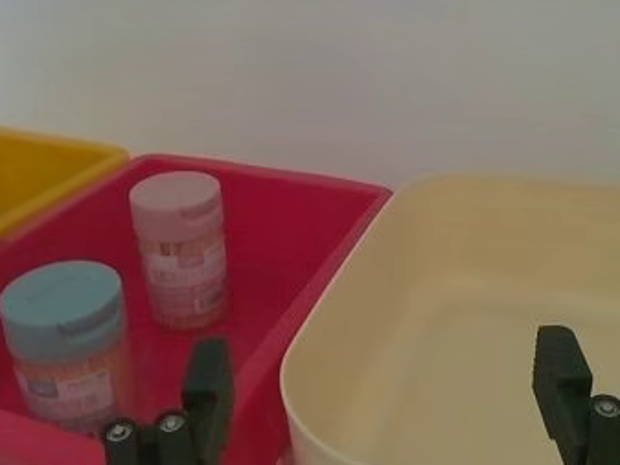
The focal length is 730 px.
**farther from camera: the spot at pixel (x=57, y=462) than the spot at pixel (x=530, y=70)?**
Nope.

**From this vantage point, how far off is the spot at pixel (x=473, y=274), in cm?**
Roughly 44.9 cm.

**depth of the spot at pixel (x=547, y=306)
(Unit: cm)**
Roughly 43.3 cm.

